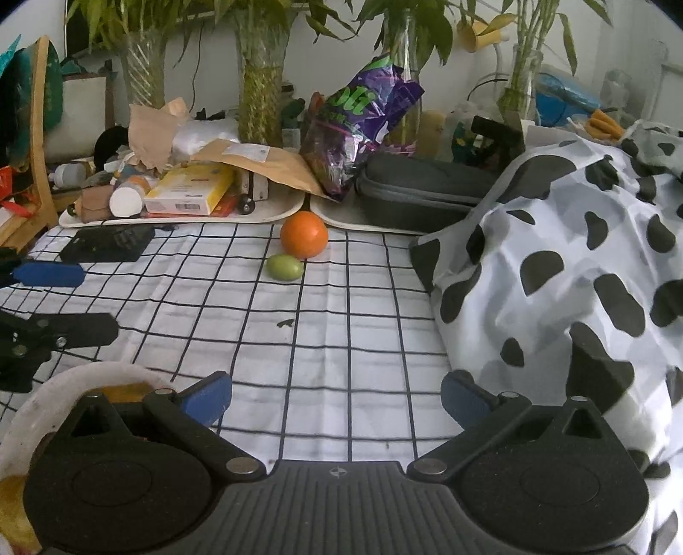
Figure out whether the purple bag or the orange at (304, 232) is nearer the camera.

The orange is closest.

Find the true width of the orange at (304, 232). Give it in cm.

Around 4.9 centimeters, I'd say.

Camera distance of the cow-print cloth at (556, 287)? Give it in cm.

Looks like 23.9 centimeters.

